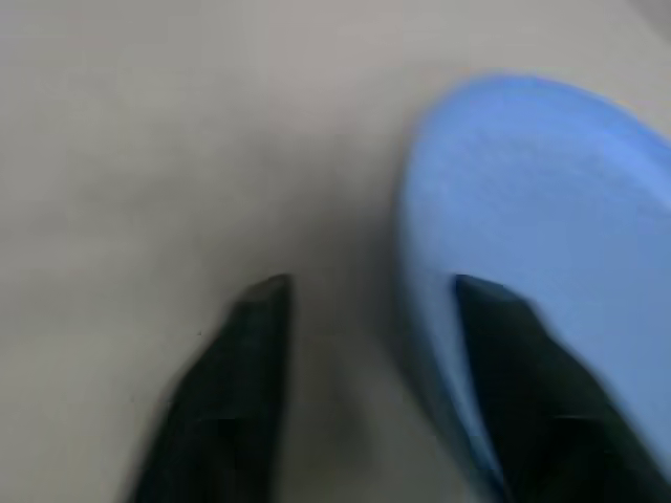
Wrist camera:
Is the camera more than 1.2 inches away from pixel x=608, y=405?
Yes
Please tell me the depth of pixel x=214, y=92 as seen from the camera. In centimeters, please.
Around 13.2 centimeters
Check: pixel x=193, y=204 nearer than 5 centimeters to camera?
No
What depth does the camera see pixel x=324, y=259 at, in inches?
Around 4.6 inches
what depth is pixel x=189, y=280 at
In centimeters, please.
Around 9.9 centimeters
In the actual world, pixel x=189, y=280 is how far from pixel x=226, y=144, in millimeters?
Around 46 millimeters
